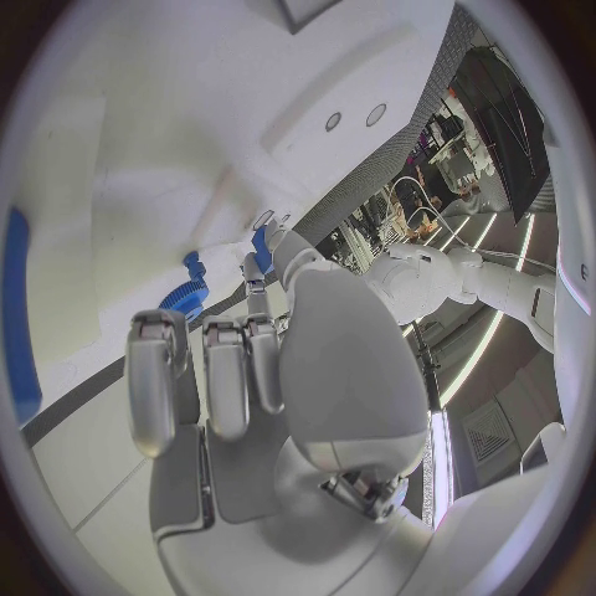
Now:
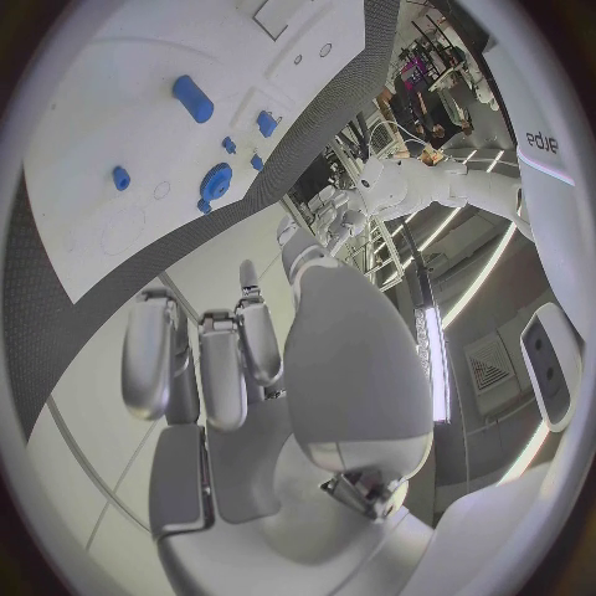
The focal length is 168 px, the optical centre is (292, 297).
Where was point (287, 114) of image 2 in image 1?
[298, 210]
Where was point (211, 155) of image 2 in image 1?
[168, 281]
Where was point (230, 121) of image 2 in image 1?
[193, 231]
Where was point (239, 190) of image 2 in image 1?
[224, 294]
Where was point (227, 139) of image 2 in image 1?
[192, 259]
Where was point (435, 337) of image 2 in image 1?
[441, 444]
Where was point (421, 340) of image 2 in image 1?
[425, 449]
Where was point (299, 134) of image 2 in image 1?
[308, 225]
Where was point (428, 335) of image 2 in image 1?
[434, 443]
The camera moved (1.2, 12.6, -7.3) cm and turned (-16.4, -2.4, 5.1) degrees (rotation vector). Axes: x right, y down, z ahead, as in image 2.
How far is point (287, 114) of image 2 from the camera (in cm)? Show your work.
Same point in image 1: (298, 210)
Lens distortion: too large to triangulate
Depth: about 22.8 cm
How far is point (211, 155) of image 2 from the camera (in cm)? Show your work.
Same point in image 1: (168, 281)
Lens distortion: too large to triangulate
Depth: about 18.9 cm
